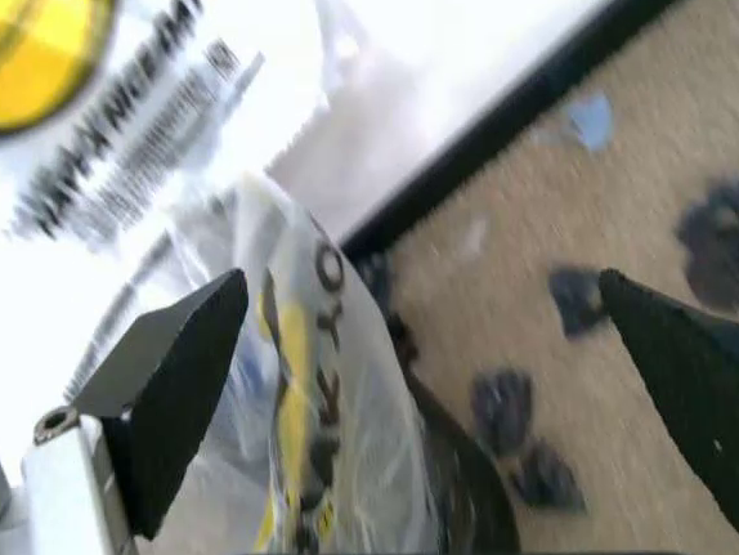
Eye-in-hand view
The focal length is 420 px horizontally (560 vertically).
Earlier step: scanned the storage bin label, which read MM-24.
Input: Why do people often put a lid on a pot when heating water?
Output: A lid traps heat and steam, so the water boils faster.
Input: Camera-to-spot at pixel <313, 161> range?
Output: approximately 41.8cm
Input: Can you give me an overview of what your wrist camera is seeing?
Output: My two dark gripper fingers are at the sides of the view, with printed plastic packaging near the left one. A bright white surface with a black edge fills the upper left. On the right is a tan, carpet-like surface with several dark crumpled pieces and a small light blue item on it.
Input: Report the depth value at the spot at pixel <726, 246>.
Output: approximately 30.9cm
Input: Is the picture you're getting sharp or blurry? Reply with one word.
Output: Blurry
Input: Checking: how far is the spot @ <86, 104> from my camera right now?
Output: approximately 31.4cm
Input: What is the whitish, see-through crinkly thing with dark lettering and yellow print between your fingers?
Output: A plastic bag
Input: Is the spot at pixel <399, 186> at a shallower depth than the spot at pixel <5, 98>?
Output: no
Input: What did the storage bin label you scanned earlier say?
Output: MM-24
